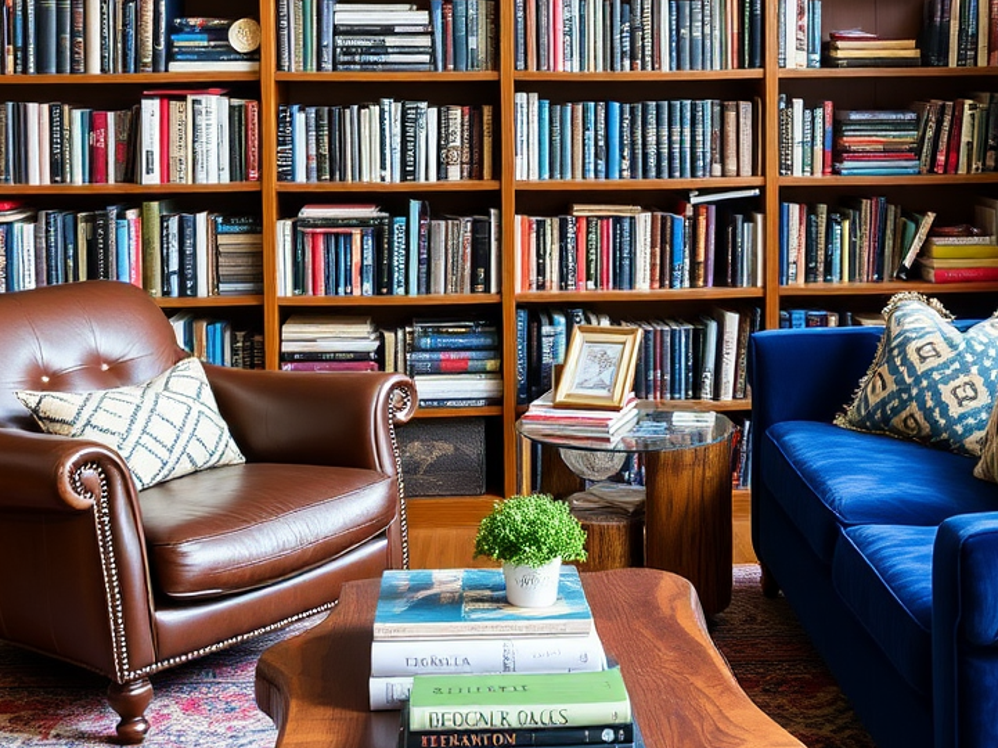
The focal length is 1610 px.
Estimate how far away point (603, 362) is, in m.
3.69
